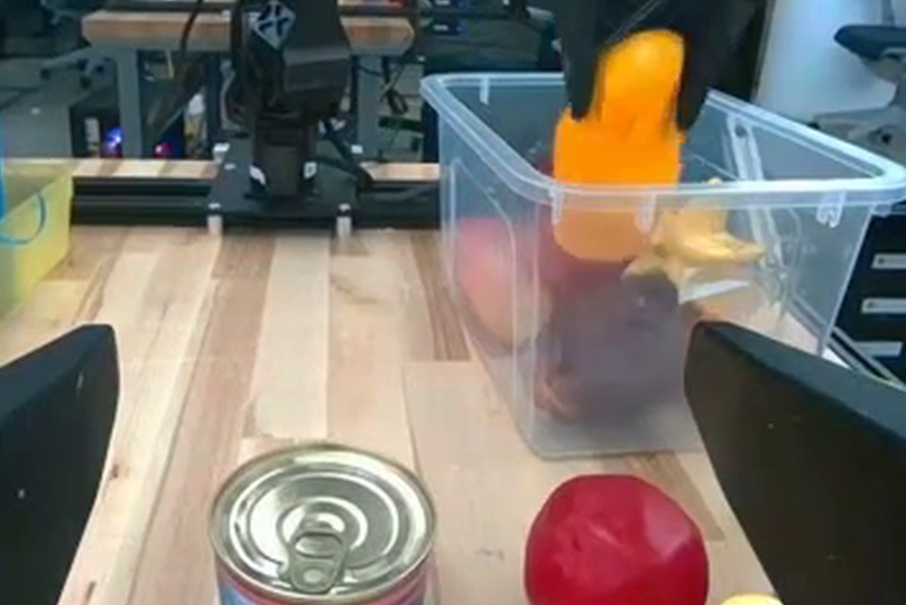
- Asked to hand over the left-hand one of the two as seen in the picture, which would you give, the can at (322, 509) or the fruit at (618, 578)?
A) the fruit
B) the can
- B
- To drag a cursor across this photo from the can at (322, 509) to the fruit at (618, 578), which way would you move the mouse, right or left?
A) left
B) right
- B
